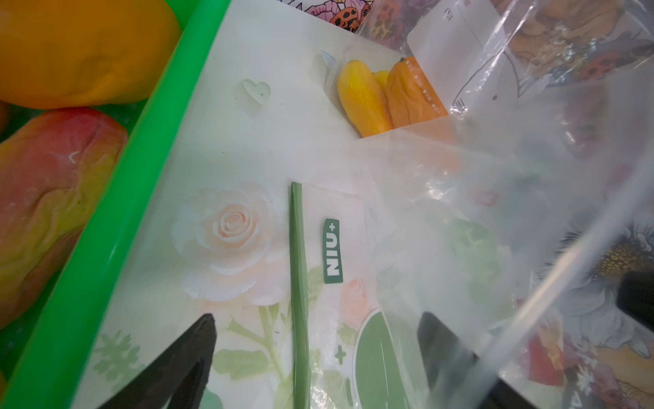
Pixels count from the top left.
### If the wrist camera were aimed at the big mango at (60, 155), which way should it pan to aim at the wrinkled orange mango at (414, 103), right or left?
right

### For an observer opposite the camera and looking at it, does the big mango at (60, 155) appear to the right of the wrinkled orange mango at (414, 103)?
yes

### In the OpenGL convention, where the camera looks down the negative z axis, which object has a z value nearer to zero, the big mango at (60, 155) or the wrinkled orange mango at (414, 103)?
the big mango

